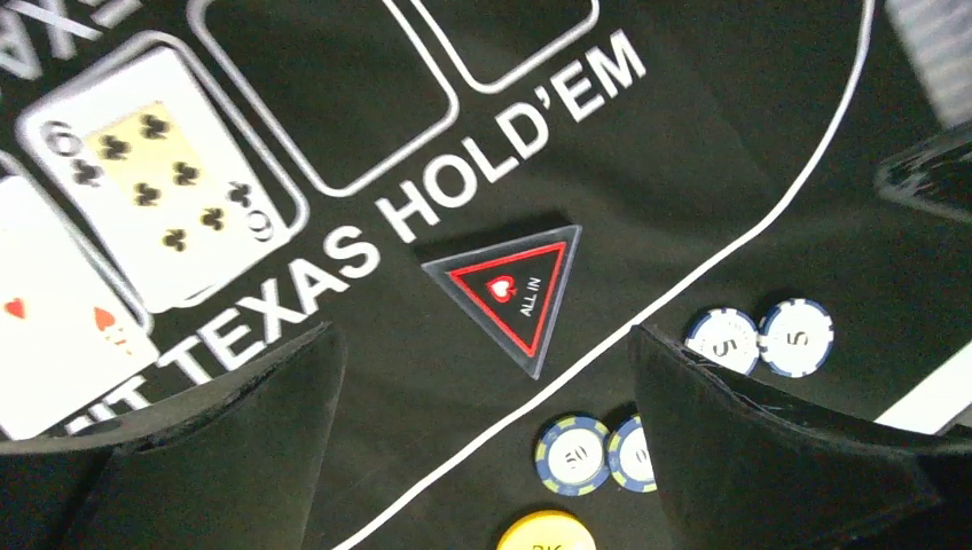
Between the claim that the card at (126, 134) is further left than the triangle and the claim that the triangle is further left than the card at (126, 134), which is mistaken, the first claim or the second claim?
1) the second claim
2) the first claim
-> 1) the second claim
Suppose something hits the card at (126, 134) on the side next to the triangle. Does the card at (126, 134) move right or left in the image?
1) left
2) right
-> 1) left
